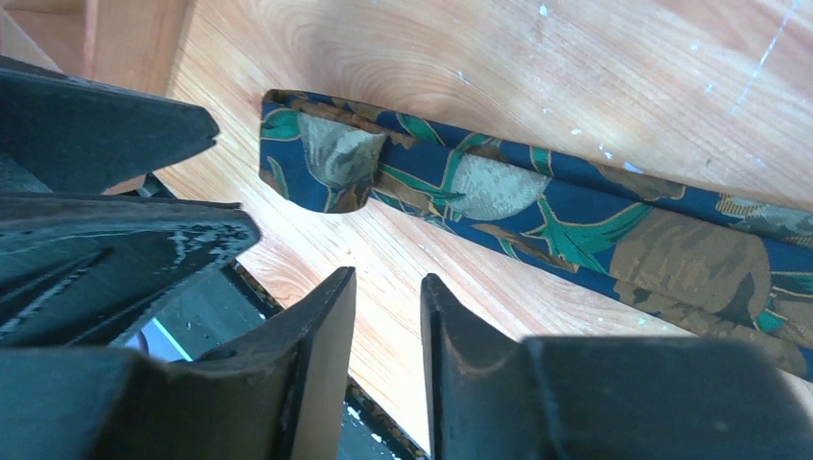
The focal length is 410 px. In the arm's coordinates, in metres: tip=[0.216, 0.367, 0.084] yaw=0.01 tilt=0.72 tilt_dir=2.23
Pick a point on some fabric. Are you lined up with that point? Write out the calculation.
Fabric: pixel (692, 253)
Spot straight below the gripper: (445, 233)
Gap right in the picture ≈ 0.096 m
Gap up in the picture ≈ 0.008 m (as if seen from straight overhead; perspective puts the point's pixel below the landing spot)
Picture right, in the arm's axes = (cos(yaw), sin(yaw)) = (cos(0.01), sin(0.01)) = (1.000, 0.010)
Picture up, in the arm's axes = (-sin(yaw), cos(yaw)) = (-0.010, 1.000)
Move = gap right × picture right + gap up × picture up = 0.096 × (1.000, 0.010) + 0.008 × (-0.010, 1.000) = (0.096, 0.009) m
Goal = tip + move = (0.216, 0.367) + (0.096, 0.009) = (0.312, 0.376) m
Distance to move = √(0.096² + 0.009²) = 0.096 m
Lined up (within 0.02 m)? 0.096 ≥ 0.02, so no
